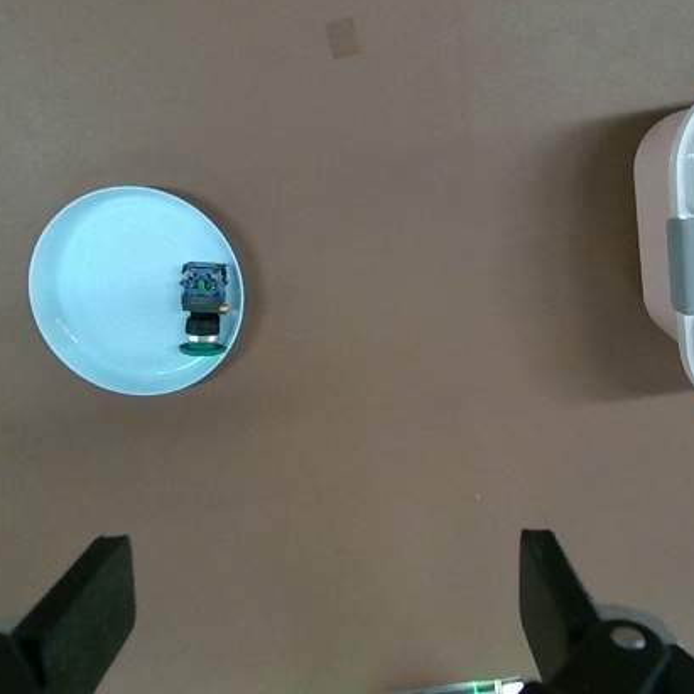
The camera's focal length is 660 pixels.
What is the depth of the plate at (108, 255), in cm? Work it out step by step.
Actual size: about 18.5 cm
Edges: (29, 290), (242, 290)
Size in the image = 242 - 29 = 213 px
Distance from the camera = focal length * actual size / size in the image = 660 * 18.5 / 213 = 57.3 cm
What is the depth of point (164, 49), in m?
0.537
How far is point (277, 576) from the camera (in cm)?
64.5
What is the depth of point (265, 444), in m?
0.615
